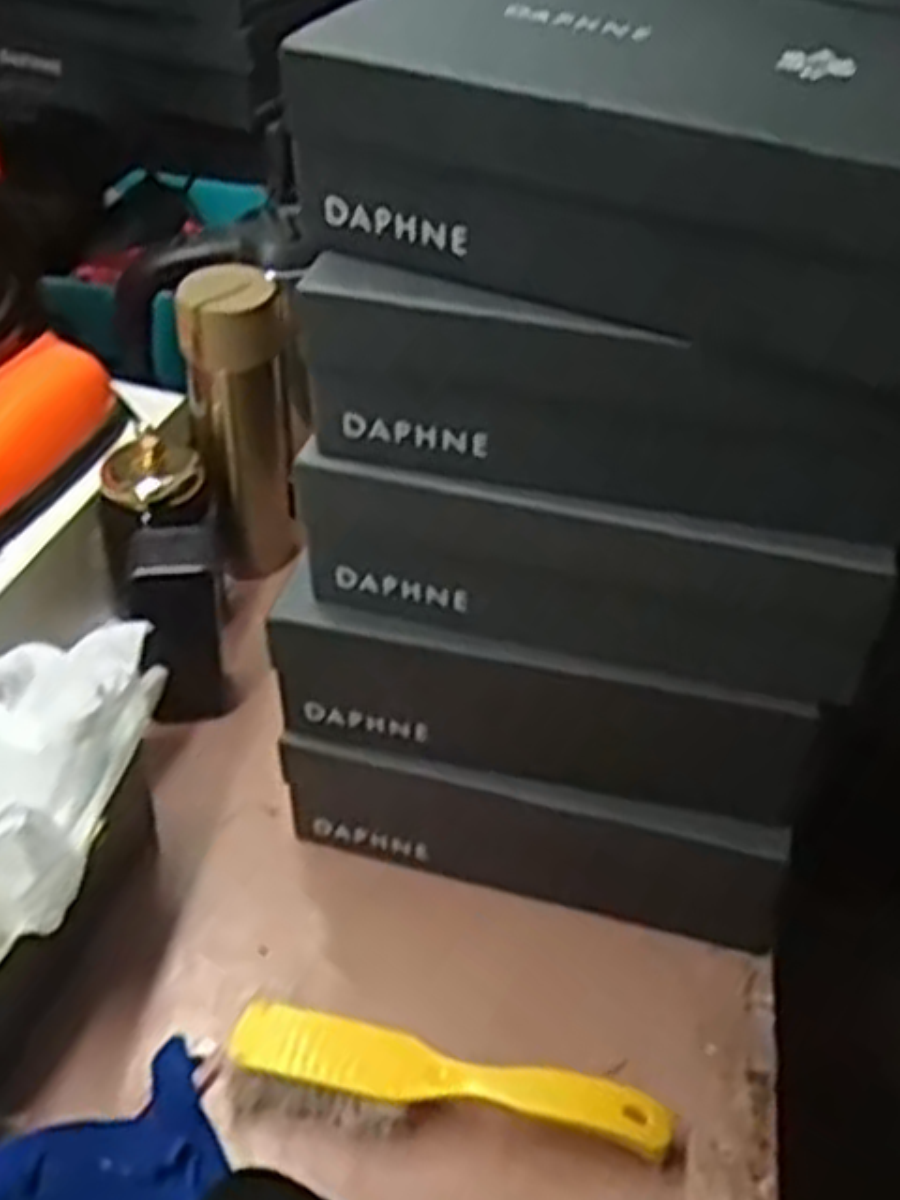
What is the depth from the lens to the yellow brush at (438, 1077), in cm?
65.3
